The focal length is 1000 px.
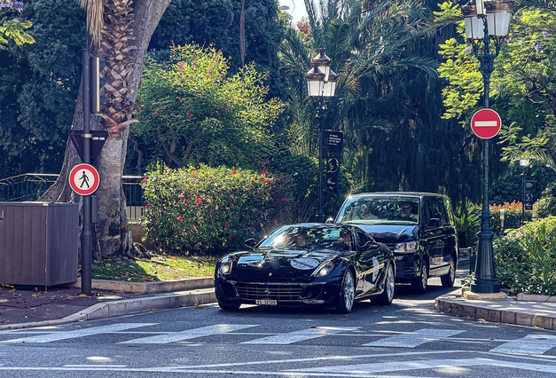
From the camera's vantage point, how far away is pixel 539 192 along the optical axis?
52.8 metres

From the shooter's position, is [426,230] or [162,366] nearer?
[162,366]

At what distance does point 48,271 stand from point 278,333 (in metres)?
5.53

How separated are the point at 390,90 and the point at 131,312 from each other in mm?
25200

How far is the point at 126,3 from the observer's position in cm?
1966

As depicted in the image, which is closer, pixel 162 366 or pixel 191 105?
pixel 162 366

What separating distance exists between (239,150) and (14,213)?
12.6 m

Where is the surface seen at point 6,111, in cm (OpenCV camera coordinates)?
(-1020, -292, 3776)

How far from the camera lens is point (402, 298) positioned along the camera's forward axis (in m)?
18.5

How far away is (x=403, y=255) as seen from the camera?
18.3m

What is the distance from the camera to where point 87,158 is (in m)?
15.6

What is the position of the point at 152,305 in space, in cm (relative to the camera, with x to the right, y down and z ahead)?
(-196, 181, 1563)

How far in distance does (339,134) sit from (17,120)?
16428 millimetres

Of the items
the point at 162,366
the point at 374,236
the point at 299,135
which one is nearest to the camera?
the point at 162,366

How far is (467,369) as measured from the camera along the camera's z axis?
8974 mm

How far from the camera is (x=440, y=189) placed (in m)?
38.4

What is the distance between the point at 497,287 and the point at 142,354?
326 inches

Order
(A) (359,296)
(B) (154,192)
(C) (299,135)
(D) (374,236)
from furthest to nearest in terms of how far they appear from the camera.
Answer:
(C) (299,135)
(B) (154,192)
(D) (374,236)
(A) (359,296)

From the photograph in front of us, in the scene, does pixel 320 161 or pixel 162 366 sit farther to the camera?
pixel 320 161

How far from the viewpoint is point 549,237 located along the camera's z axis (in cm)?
1760

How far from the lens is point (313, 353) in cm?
999

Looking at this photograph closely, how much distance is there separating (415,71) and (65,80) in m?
13.2

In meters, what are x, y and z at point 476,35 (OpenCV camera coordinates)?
(3.55, -2.73, 17.92)
